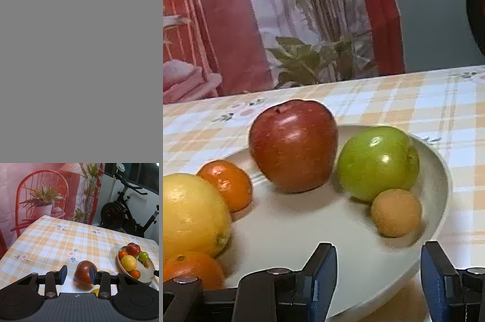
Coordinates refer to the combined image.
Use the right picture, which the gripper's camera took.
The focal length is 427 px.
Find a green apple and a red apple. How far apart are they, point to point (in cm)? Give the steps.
Green apple: pixel (378, 163), depth ≈ 23.7 cm
Red apple: pixel (293, 145), depth ≈ 25.3 cm
Difference in the image plane ≈ 5.2 cm
Depth difference = 25.3 - 23.7 = 1.6 cm
Distance = sqrt(difference in the image plane^2 + depth difference^2) = sqrt(5.2^2 + 1.6^2) = 5.4 cm
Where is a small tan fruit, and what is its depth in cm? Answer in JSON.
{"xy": [396, 212], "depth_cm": 21.8}
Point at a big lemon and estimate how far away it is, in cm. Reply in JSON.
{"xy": [183, 216], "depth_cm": 21.4}
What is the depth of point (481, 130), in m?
0.32
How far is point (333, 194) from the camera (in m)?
0.28
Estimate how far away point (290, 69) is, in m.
0.92
